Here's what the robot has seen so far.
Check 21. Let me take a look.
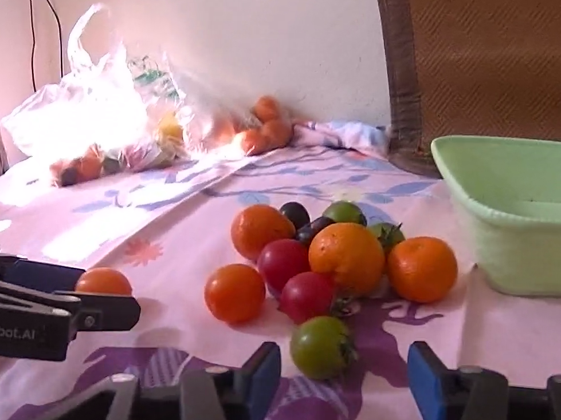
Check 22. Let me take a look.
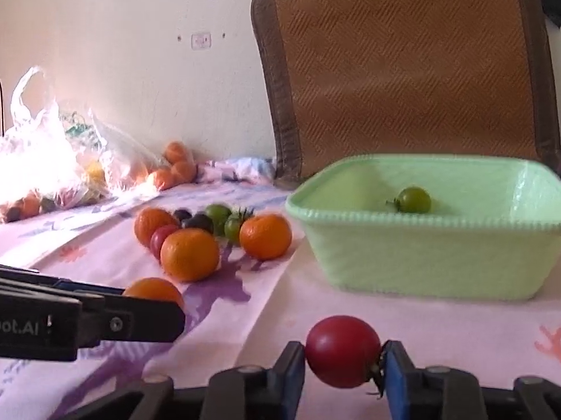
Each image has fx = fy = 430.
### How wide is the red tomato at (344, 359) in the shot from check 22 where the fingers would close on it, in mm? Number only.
24

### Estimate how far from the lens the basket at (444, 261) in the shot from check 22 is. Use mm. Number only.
212

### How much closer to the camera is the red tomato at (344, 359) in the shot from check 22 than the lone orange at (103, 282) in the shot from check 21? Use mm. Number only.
77

